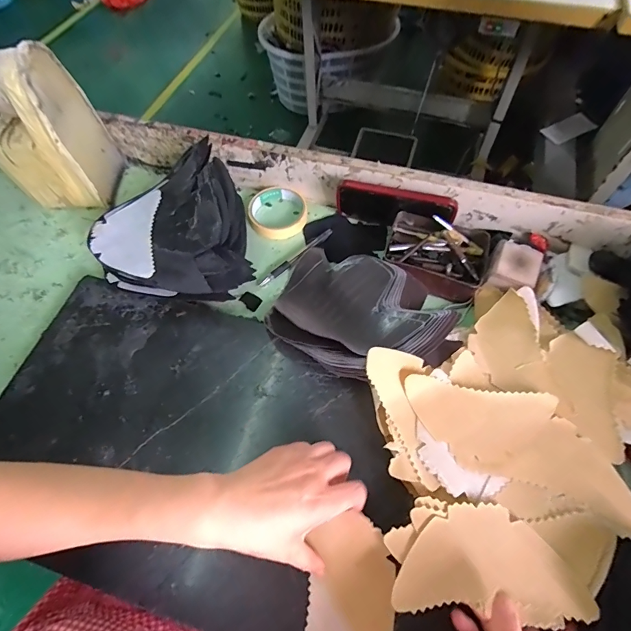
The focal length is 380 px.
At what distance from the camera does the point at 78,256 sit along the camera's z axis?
1.875ft

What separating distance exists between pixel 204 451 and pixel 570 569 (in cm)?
34.2

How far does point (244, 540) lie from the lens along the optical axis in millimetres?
287

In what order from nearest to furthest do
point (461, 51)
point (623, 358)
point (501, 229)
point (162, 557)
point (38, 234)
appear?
1. point (162, 557)
2. point (623, 358)
3. point (501, 229)
4. point (38, 234)
5. point (461, 51)

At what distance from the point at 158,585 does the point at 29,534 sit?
13.3 centimetres

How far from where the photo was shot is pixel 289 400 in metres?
0.425

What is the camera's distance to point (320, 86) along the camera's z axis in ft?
6.013

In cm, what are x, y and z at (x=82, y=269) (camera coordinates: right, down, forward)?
(-33.3, -6.5, 54.5)

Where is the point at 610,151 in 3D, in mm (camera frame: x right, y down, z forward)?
(1065, -590, 1374)

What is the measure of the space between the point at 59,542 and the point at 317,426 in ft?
0.783

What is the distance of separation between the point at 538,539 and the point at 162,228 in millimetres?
519

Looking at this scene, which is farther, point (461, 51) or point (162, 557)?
point (461, 51)

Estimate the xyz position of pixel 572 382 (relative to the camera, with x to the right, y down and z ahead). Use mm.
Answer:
(268, 70, 397)

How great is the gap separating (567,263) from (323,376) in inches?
13.75

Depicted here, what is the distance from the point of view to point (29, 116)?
1.560 feet

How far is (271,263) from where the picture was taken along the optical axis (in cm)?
54.5

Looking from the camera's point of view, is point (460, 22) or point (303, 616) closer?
point (303, 616)

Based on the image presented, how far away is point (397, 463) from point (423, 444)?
0.032m

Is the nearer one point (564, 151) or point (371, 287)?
point (371, 287)

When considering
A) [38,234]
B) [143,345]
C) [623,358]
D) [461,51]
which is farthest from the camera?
[461,51]

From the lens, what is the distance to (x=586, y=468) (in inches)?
13.70

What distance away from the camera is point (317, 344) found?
419mm

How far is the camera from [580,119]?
61.65 inches
